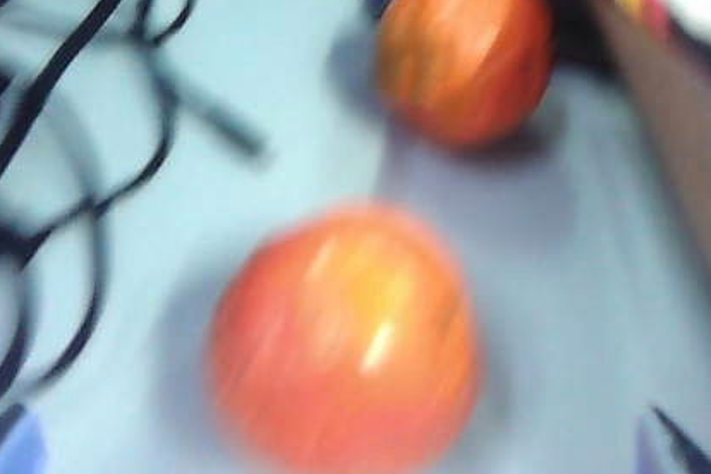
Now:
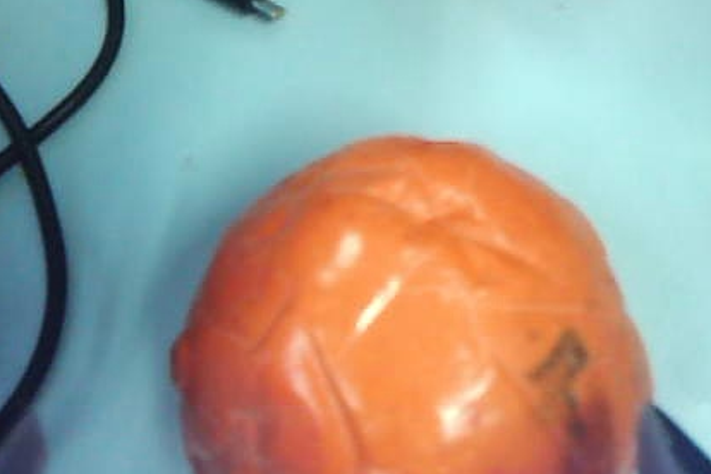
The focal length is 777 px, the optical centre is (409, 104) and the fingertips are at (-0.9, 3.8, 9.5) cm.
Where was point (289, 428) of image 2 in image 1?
[297, 327]
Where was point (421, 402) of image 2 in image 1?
[373, 317]
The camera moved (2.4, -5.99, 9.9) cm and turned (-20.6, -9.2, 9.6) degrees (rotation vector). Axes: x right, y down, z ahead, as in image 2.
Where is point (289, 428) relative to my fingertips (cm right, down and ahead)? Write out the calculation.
Match in image 1: (297, 327)
Lens distortion: small
Corrected for the turn = (297, 327) rotated by (20.6, 9.2, -9.6) degrees = (439, 46)
Parallax in y = 46 - 428 = -382 px
Pixels from centre = 46 - 104 = -58 px
Depth = (focal length × move down - pixels from centre × move ahead) / parallax = (777 × (-5.99) - (-58) × 9.9) / (-382) = (-4654.23 - (-574.2)) / (-382) = -4080.03 / (-382) = 10.7 cm
Right of the camera = (x - centre x) × depth / focal length = (289 - 409) × 10.7 / 777 = -1.7 cm
Down from the camera = (y - centre y) × depth / focal length = (428 - 104) × 10.7 / 777 = 4.5 cm
Offset = (right, down, depth) - fingertips = (-1.7, 4.5, 10.7) - (-0.9, 3.8, 9.5) = (-0.8, 0.7, 1.2) cm
Between the fingers? maybe
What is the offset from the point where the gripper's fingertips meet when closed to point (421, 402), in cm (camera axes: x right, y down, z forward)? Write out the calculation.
Match in image 1: (373, 317)
Lens distortion: small
Corrected for the turn = (373, 317) rotated by (20.6, 9.2, -9.6) degrees = (510, 26)
Parallax in y = 26 - 402 = -376 px
Pixels from centre = 26 - 104 = -78 px
Depth = (focal length × move down - pixels from centre × move ahead) / parallax = (777 × (-5.99) - (-78) × 9.9) / (-376) = (-4654.23 - (-772.2)) / (-376) = -3882.03 / (-376) = 10.3 cm
Right of the camera = (x - centre x) × depth / focal length = (421 - 409) × 10.3 / 777 = 0.2 cm
Down from the camera = (y - centre y) × depth / focal length = (402 - 104) × 10.3 / 777 = 4.0 cm
Offset = (right, down, depth) - fingertips = (0.2, 4.0, 10.3) - (-0.9, 3.8, 9.5) = (1.1, 0.2, 0.8) cm
Between the fingers? maybe
